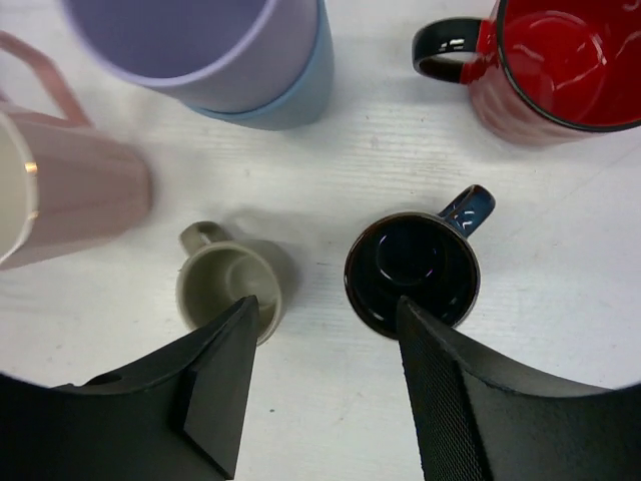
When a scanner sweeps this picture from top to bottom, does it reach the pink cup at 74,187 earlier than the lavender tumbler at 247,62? no
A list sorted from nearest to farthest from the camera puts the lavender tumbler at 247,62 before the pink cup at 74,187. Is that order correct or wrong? correct
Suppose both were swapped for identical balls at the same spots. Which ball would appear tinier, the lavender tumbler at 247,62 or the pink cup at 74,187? the pink cup
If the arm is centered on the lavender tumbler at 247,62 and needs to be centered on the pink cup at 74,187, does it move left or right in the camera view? left
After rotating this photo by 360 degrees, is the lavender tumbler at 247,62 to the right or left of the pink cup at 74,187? right
